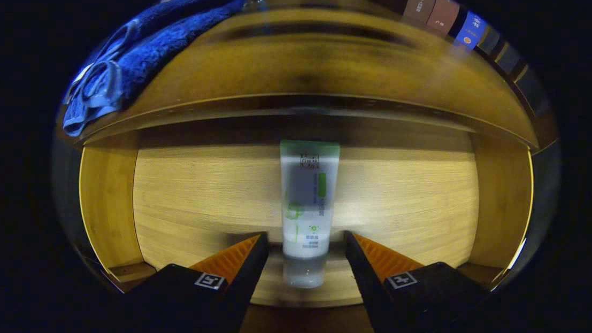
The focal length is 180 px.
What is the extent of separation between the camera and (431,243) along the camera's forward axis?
0.449 feet

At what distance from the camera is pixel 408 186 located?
144mm

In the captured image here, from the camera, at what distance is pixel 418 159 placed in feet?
0.48

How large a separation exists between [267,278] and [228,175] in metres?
0.13

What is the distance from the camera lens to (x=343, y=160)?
0.489 ft

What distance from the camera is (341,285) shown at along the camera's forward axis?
144mm

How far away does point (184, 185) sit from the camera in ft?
0.52

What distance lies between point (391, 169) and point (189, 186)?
20.2 cm

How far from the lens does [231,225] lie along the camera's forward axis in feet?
0.50

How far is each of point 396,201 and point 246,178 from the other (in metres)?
0.14

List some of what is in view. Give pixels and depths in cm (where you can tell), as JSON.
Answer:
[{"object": "white tube", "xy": [307, 209]}, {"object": "blue towel", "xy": [144, 54]}, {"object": "counter", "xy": [304, 71]}, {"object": "drawer", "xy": [176, 203], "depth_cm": 15.8}]

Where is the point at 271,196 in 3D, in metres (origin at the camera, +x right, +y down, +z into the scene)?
(-0.022, 0.031, 0.152)

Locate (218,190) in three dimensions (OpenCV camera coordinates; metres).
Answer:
(-0.075, 0.026, 0.156)

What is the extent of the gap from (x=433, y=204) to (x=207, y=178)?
0.782 feet

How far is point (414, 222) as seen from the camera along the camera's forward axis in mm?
142
